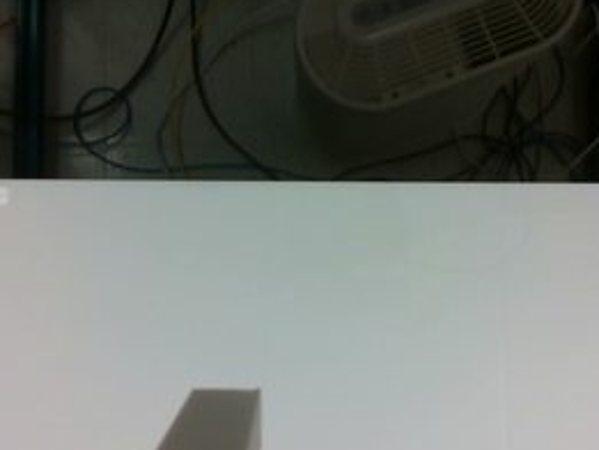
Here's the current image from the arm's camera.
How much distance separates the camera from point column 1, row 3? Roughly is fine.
Its depth is about 1.50 metres.
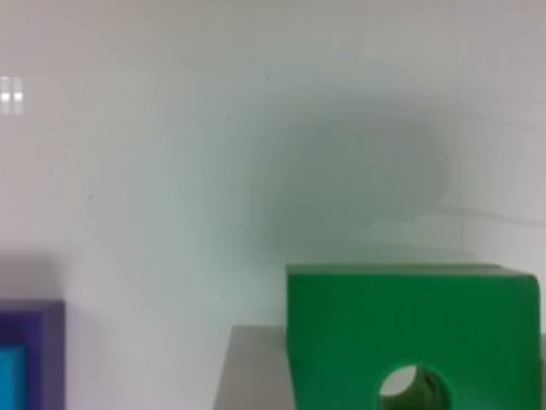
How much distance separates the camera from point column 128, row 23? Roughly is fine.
Its depth is about 0.18 metres.
